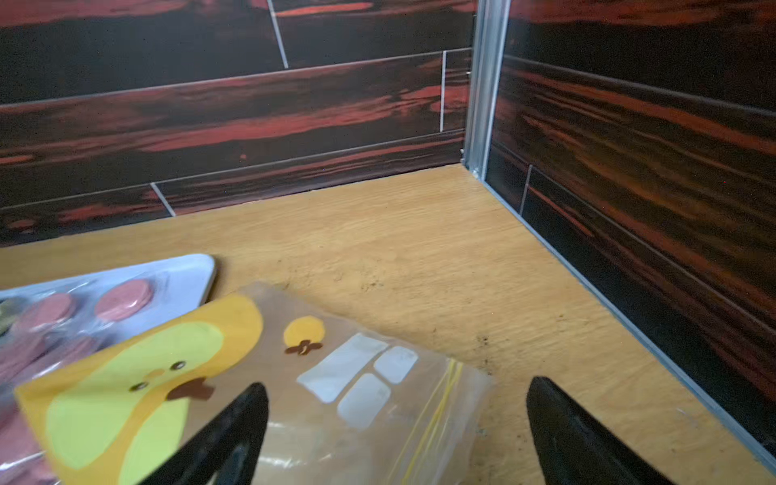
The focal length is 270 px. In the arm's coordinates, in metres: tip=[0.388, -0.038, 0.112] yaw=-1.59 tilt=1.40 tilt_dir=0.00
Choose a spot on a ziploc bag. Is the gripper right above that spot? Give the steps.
Ziploc bag: pixel (376, 405)
Spot straight below the gripper: (400, 446)
Error right in the image ≈ -0.011 m
Error up in the image ≈ 0.017 m
Image right, in the arm's axes = (cos(yaw), sin(yaw)) = (cos(-1.59), sin(-1.59)) = (-0.019, -1.000)
Image up, in the arm's axes = (-sin(yaw), cos(yaw)) = (1.000, -0.019)
Move = error right × image right + error up × image up = -0.011 × (-0.019, -1.000) + 0.017 × (1.000, -0.019) = (0.017, 0.011) m
Goal = tip + move = (0.388, -0.038) + (0.017, 0.011) = (0.405, -0.027) m
Distance to move = √(0.017² + 0.011²) = 0.02025 m
Lined up (within 0.02 m)? 0.02025 ≥ 0.02, so no
